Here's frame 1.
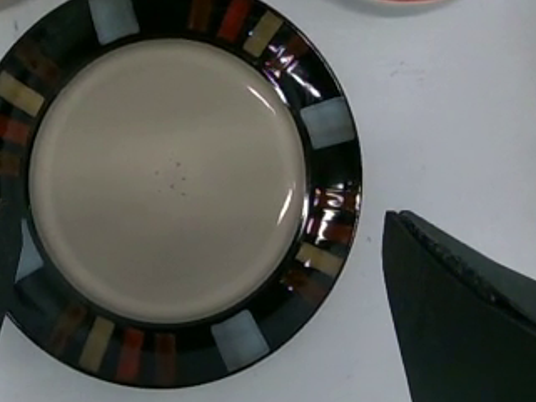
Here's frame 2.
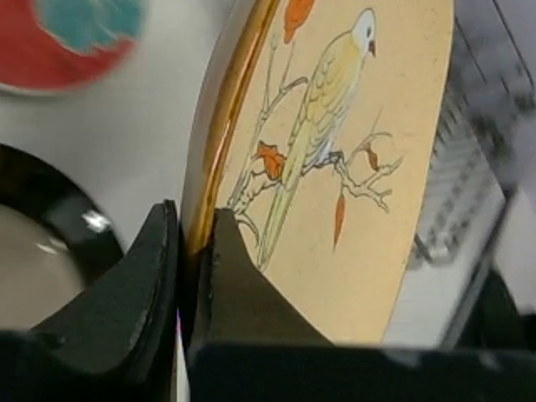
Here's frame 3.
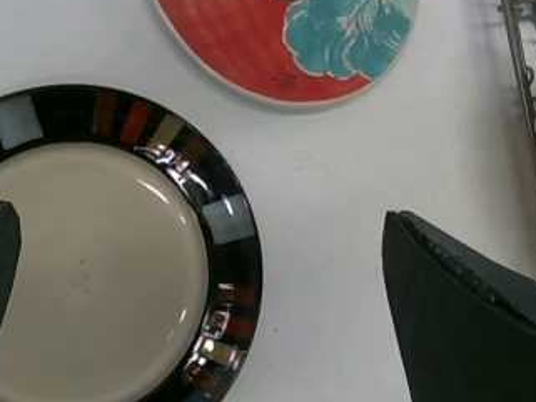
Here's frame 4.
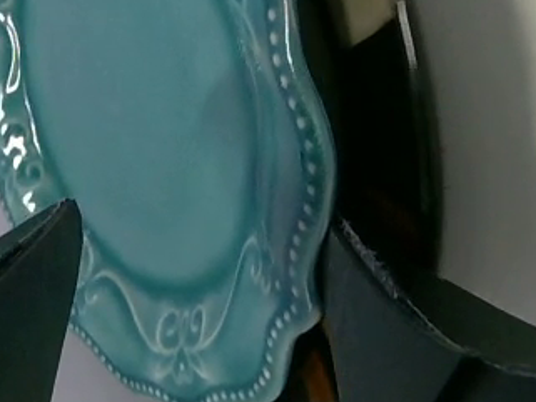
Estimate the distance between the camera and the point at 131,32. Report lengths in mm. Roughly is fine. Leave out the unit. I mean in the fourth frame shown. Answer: 183
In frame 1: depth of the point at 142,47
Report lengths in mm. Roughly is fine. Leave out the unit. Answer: 352
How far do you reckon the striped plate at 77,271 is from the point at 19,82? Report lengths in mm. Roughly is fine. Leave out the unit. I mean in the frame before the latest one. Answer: 118
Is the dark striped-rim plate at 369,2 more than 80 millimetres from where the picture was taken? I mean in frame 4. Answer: yes
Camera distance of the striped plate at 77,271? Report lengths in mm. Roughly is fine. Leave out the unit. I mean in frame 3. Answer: 380
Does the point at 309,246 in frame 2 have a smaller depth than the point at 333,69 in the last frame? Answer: no
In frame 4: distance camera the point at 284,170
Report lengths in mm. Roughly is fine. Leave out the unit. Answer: 133
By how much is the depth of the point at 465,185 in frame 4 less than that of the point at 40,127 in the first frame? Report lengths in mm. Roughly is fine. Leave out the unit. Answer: 196
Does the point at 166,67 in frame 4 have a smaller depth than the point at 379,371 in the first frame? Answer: yes
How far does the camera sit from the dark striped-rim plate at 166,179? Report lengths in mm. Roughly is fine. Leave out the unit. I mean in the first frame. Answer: 365
